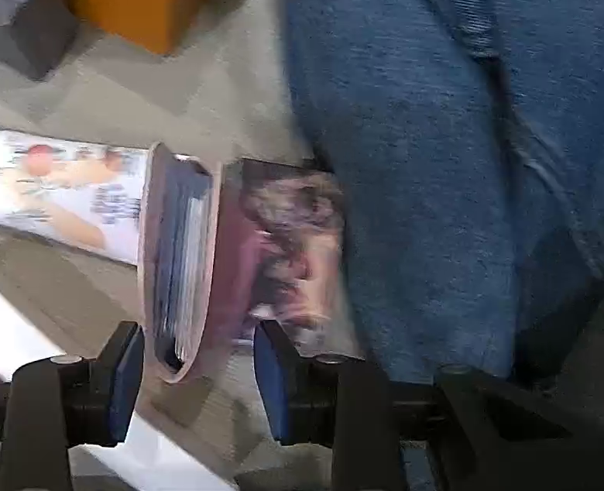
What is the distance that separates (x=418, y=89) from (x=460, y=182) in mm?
45

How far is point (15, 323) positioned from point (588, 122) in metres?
0.258

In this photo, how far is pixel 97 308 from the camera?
26.3 cm

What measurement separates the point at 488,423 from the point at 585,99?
0.177 m

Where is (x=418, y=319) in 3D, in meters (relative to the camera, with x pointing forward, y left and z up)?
(0.290, -0.060, -0.038)

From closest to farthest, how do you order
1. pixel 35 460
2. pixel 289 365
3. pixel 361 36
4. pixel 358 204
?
pixel 35 460 < pixel 289 365 < pixel 361 36 < pixel 358 204

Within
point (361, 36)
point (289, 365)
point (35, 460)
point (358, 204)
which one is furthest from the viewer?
point (358, 204)

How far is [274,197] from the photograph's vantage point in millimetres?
290

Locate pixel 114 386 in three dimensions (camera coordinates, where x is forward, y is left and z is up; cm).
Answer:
(10.2, 3.4, -2.7)

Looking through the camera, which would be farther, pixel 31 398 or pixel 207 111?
pixel 207 111

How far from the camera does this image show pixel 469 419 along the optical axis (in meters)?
0.084

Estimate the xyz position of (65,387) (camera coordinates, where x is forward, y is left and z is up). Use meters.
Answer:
(0.097, 0.042, -0.026)

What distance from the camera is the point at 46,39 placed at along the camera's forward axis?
0.800ft

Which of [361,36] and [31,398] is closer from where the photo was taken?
[31,398]

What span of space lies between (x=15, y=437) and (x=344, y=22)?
210 mm

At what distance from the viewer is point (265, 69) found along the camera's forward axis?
0.301 meters

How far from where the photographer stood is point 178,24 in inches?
10.48

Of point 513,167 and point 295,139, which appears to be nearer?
point 513,167

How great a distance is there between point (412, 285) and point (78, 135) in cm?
17.9

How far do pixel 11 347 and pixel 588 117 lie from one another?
0.865 feet

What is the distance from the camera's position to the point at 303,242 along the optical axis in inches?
11.56

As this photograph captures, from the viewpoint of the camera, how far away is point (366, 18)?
0.745 ft

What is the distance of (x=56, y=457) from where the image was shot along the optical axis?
0.225ft
